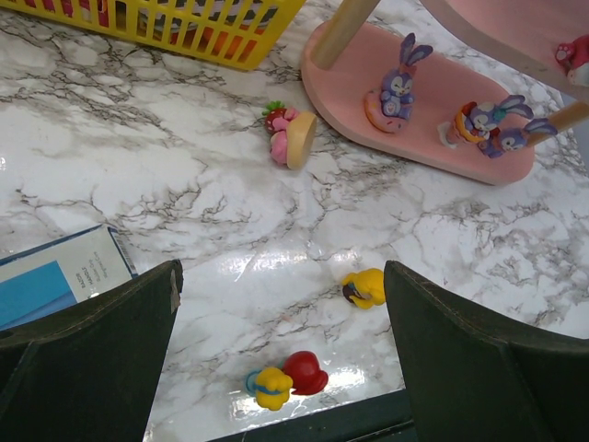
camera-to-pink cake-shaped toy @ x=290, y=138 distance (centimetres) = 36.1
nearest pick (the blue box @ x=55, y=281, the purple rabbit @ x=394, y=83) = blue box
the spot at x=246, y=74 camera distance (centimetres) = 41.3
